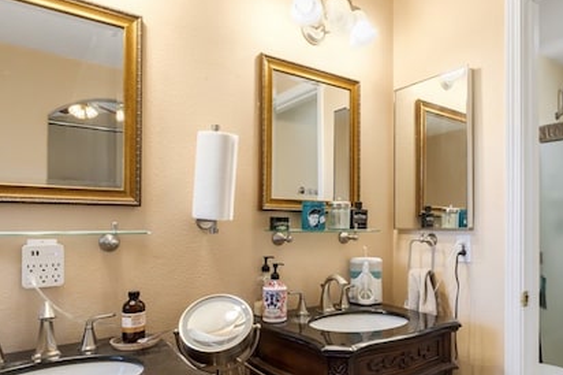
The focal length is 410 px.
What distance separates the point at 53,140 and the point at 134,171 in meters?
0.23

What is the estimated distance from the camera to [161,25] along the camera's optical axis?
152cm

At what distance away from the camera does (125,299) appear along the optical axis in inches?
54.3

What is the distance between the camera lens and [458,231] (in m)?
1.66

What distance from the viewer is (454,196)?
168cm

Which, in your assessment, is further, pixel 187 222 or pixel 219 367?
pixel 187 222

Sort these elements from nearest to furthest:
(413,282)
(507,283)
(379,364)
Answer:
(379,364) → (507,283) → (413,282)

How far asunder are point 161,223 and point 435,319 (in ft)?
3.43

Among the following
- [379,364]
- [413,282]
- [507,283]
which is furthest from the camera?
[413,282]

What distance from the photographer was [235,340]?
127cm

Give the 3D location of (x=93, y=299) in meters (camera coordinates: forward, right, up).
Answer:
(1.33, -0.57, -0.35)

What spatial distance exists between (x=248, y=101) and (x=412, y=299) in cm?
107

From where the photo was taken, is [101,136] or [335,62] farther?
[335,62]

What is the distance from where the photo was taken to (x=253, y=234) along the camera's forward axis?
64.5 inches

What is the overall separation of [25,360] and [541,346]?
2877 millimetres

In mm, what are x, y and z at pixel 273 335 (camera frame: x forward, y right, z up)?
(1434, -23, -525)

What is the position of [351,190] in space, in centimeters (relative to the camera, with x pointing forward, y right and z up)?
(188, 33, -2)

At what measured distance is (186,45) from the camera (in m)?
1.56

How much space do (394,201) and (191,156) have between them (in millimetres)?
1004

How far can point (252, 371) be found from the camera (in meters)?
1.47

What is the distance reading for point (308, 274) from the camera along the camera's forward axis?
1748 millimetres

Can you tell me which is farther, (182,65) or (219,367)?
(182,65)

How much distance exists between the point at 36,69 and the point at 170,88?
37 centimetres
